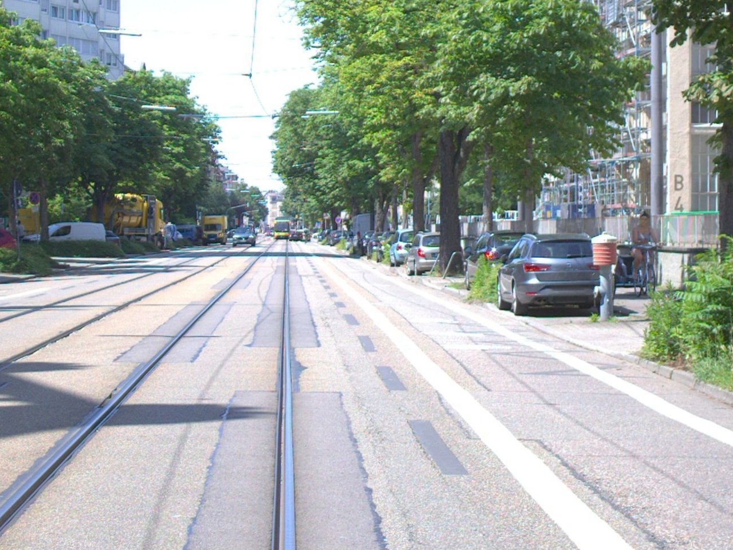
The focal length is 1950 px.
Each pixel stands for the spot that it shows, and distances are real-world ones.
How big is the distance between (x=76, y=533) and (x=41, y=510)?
882 mm

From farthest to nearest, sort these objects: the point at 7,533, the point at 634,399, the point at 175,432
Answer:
the point at 634,399 → the point at 175,432 → the point at 7,533

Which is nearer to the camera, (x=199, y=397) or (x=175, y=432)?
(x=175, y=432)

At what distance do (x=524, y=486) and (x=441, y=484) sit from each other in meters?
0.50

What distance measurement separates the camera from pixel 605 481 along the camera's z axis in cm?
1182

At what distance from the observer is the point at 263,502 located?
1076 cm

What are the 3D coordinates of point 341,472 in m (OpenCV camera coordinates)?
(-0.15, 1.21, 12.06)

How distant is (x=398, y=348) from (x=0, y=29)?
44.4 metres

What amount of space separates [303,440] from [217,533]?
159 inches

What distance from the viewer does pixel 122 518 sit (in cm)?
1001

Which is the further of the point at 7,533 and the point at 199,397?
the point at 199,397

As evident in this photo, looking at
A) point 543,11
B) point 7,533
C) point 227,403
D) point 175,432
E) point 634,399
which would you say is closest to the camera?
point 7,533

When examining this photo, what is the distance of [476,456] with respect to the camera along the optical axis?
42.4 ft

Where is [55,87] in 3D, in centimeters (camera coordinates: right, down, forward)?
(-1075, -644, 6719)

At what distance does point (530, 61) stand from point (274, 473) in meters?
28.3

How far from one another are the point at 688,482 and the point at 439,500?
1856mm

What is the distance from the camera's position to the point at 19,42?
218ft

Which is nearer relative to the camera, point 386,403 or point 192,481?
point 192,481

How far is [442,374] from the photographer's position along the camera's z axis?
64.7 feet

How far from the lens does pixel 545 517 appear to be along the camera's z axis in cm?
1040

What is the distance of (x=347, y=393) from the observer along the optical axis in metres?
17.5

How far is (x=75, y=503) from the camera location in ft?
34.7

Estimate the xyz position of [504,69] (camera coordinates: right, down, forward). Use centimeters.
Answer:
(281, -416, 3983)
